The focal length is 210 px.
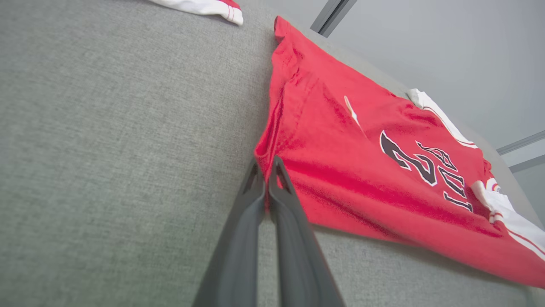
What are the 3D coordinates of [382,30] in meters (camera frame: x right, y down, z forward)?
(0.316, -0.334, 0.581)

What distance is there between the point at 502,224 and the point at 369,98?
0.665 feet

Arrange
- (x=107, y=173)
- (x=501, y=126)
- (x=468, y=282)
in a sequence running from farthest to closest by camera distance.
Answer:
(x=501, y=126) > (x=468, y=282) > (x=107, y=173)

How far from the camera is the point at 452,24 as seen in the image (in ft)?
1.77

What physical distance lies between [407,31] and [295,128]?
0.64 meters

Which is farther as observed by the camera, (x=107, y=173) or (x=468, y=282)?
(x=468, y=282)

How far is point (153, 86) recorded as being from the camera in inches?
5.53

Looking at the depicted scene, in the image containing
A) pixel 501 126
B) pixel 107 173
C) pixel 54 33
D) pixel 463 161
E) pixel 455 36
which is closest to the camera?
pixel 107 173

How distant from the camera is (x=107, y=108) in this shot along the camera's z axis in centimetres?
12.1

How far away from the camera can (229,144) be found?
0.14 m

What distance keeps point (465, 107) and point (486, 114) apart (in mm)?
95

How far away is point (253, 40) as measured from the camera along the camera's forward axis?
217 mm

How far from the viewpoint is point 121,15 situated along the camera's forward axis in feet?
0.52

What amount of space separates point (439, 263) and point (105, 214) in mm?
258

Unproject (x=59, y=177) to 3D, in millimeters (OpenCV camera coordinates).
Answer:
(-105, 15, 97)

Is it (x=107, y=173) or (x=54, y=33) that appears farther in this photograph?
(x=54, y=33)

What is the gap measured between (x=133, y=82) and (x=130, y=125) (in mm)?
34

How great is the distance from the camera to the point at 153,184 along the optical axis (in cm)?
11.3

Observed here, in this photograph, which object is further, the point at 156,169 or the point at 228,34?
the point at 228,34

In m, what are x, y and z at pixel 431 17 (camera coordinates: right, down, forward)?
(0.430, -0.350, 0.535)

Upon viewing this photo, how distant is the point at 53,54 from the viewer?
0.12m

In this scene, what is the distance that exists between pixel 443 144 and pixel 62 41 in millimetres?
423

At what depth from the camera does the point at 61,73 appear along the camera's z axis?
0.12 m
